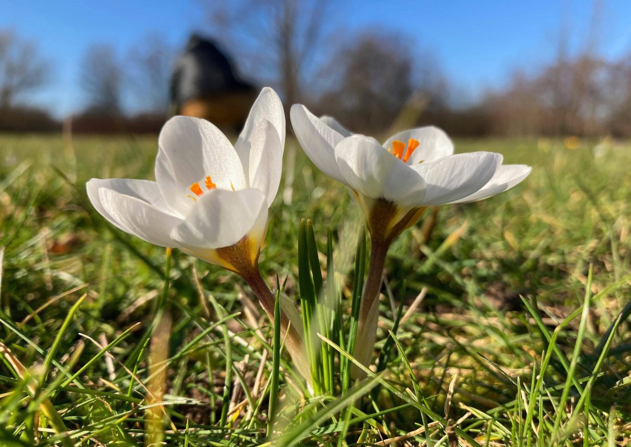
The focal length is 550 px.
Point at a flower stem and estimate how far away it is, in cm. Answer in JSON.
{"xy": [369, 307], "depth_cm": 15.1}
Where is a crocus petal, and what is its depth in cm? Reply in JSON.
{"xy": [221, 219], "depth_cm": 12.4}
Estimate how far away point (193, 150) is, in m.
0.15
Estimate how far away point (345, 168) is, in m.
0.14
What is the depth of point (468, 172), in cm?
13.3
